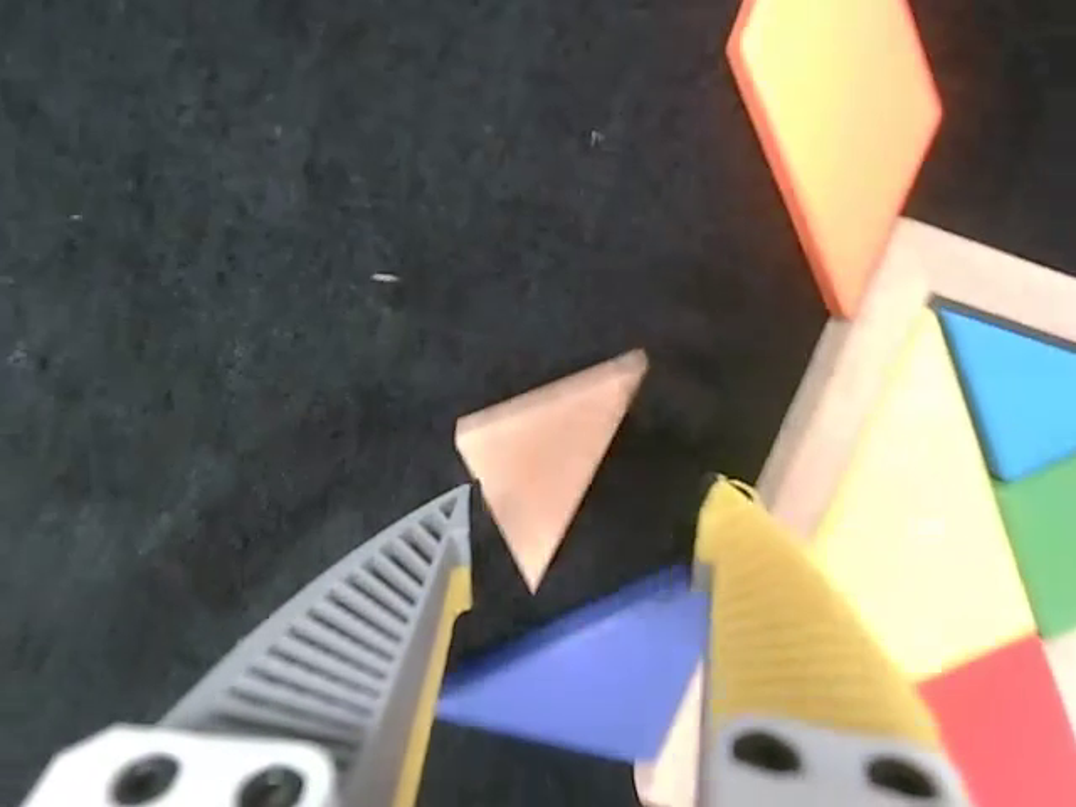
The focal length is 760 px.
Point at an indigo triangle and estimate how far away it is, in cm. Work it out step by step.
Position in the image: (589, 675)
Edges: (554, 621), (620, 759)
Apparent size = √((620 - 554)² + (759 - 621)²) = 153 px
Actual size ≈ 3.0 cm
Depth = focal length × actual size / apparent size = 760 × 3.0 / 153 = 14.9 cm
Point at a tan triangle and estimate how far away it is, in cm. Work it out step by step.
Position in the image: (542, 451)
Edges: (472, 414), (593, 475)
Apparent size = √((593 - 472)² + (475 - 414)²) = 136 px
Actual size ≈ 2.5 cm
Depth = focal length × actual size / apparent size = 760 × 2.5 / 136 = 14.0 cm
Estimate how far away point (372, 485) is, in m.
0.139
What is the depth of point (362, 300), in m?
0.131
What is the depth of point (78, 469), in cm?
13.6
